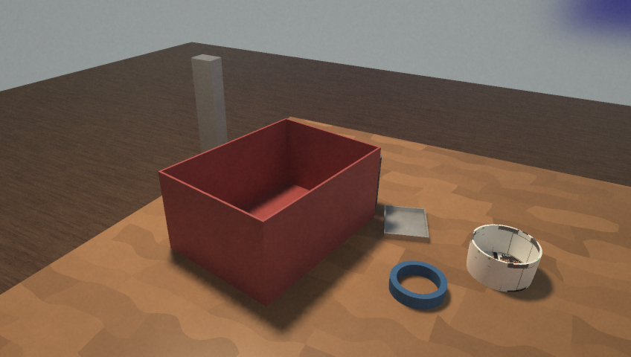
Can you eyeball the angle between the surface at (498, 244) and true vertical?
3 degrees.
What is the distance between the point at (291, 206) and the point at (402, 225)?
34.0 centimetres.
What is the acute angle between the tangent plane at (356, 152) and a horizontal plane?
90 degrees.
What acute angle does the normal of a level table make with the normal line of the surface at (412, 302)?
90 degrees.
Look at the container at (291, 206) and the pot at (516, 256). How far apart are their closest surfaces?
21.7 centimetres.
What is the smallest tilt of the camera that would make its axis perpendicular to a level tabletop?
62 degrees.
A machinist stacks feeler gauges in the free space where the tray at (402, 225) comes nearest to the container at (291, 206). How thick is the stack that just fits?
2.2 centimetres.
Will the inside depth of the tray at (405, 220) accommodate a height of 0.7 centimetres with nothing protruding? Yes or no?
Yes.
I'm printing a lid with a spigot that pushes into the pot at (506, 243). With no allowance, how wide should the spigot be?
11.4 centimetres.
